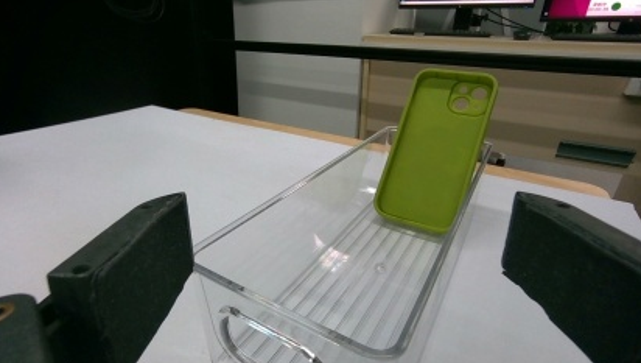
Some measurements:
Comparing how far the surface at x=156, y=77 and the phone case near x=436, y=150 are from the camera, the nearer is the phone case near x=436, y=150.
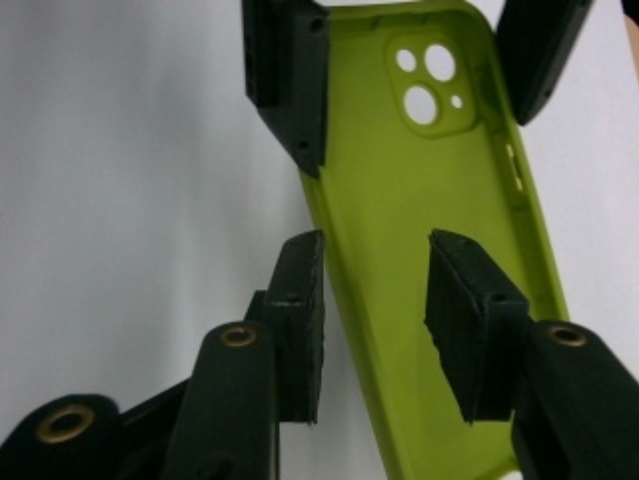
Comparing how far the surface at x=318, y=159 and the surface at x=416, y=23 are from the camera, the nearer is the surface at x=318, y=159.
